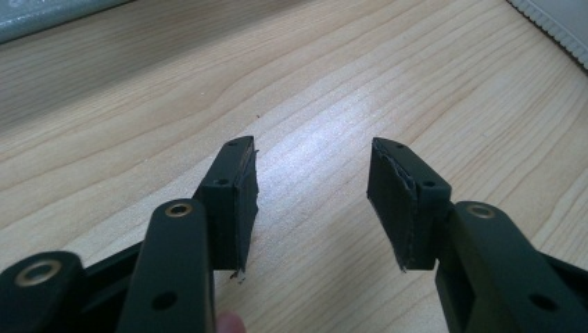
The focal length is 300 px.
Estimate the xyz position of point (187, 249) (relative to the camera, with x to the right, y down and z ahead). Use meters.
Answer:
(-0.022, 0.017, 0.061)

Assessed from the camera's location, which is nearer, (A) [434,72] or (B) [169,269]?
(B) [169,269]

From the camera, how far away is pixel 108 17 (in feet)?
0.486

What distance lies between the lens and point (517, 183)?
0.475 feet

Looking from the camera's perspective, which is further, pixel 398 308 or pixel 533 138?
pixel 533 138

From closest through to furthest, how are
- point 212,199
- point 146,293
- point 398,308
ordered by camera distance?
point 146,293
point 212,199
point 398,308

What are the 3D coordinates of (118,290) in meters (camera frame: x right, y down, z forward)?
(-0.037, 0.026, 0.062)

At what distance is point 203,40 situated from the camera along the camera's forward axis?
0.151 m

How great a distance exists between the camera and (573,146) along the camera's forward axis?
0.160 m

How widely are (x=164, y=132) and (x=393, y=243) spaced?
10.0cm

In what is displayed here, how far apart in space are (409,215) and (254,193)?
5.1 centimetres

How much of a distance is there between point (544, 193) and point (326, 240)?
11.3 centimetres

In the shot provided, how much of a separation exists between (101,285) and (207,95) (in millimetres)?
95

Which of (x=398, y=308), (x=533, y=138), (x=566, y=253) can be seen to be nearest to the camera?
(x=398, y=308)

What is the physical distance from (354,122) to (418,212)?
0.248 ft

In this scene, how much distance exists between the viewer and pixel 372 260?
119 mm

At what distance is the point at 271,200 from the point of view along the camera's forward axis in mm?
123

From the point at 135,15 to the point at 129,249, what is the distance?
13.3 centimetres

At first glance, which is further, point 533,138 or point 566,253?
point 533,138

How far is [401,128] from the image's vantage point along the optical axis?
0.148 m

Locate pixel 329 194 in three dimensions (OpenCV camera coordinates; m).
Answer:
(0.015, 0.012, 0.127)

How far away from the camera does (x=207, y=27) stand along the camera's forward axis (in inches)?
6.14

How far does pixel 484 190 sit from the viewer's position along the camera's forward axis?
0.140 metres
